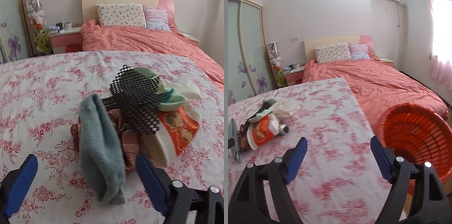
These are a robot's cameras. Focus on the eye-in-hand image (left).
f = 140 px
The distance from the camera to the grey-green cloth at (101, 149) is 11.9 centimeters.
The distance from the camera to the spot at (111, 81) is 30.3 centimeters.
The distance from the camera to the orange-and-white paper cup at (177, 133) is 15.8 centimeters.
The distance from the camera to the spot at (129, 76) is 24.5 centimeters.
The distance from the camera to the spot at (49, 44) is 183.0 centimeters.
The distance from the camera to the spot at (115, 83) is 24.2 centimeters.
